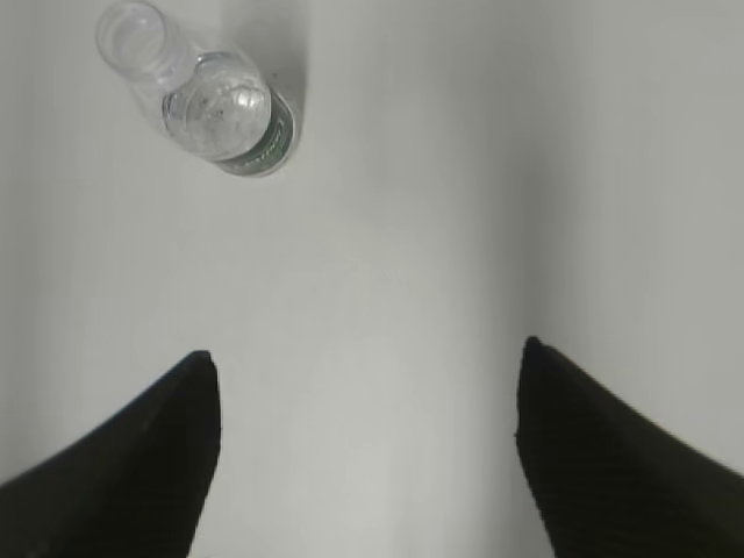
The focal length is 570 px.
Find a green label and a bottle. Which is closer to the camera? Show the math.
Green label: pixel (272, 148), depth ≈ 35.3 cm
Bottle: pixel (202, 93), depth ≈ 27.5 cm
Compare the depths: 27.5 < 35.3
Closer: bottle
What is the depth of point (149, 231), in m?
0.401
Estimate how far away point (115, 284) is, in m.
0.402
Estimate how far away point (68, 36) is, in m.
0.409
